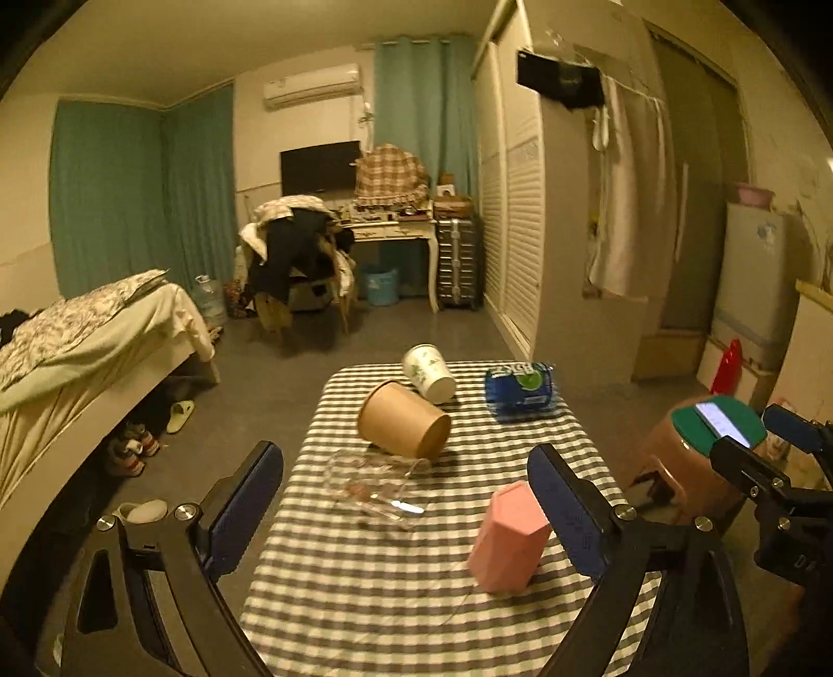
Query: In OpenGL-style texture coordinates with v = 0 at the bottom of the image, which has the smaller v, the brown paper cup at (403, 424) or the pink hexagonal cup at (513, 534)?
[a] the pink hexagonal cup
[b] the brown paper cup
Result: a
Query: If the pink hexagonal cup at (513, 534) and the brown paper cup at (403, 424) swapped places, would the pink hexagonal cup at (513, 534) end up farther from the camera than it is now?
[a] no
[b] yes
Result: b
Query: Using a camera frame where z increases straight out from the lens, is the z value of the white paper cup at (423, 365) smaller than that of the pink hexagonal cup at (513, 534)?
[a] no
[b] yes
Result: a
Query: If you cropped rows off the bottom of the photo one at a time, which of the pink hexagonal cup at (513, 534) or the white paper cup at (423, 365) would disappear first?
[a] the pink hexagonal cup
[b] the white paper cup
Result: a
